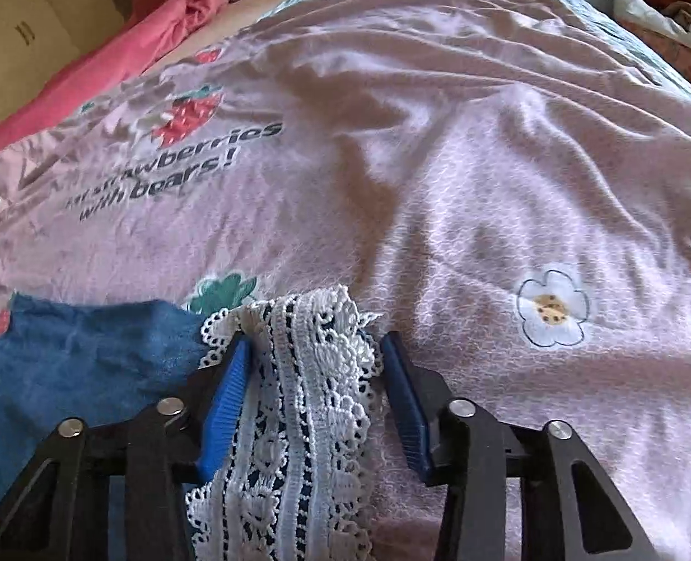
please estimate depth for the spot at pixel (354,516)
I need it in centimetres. 8.5 centimetres.
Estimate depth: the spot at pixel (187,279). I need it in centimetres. 16.9 centimetres.
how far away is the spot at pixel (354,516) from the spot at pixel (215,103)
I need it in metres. 0.341 metres.
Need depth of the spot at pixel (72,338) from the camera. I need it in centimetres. 15.4 centimetres.
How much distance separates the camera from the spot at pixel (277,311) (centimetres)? 10.9 centimetres.
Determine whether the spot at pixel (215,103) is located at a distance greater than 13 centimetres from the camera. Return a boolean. True
